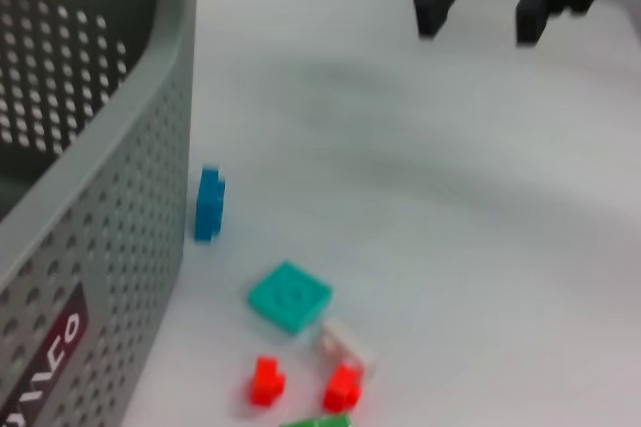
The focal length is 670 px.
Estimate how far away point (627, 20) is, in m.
0.725
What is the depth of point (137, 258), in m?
0.252
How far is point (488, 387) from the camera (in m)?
0.325
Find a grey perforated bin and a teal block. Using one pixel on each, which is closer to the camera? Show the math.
Grey perforated bin: pixel (49, 317), depth: about 18.1 cm
Teal block: pixel (291, 298), depth: about 33.9 cm
Depths: 18.1 < 33.9
Answer: grey perforated bin
